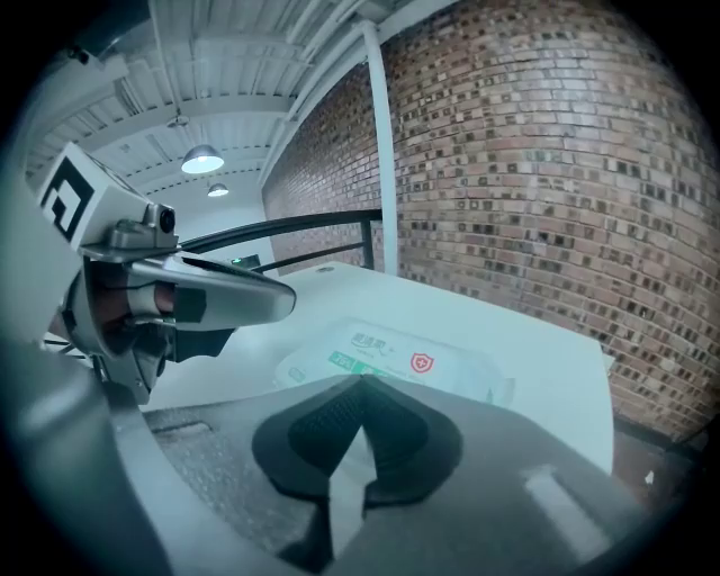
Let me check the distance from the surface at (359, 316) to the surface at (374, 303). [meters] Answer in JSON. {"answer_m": 0.06}
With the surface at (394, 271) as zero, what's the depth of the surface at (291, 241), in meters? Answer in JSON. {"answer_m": 2.04}
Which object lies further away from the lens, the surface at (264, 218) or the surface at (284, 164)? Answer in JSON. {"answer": "surface at (264, 218)"}
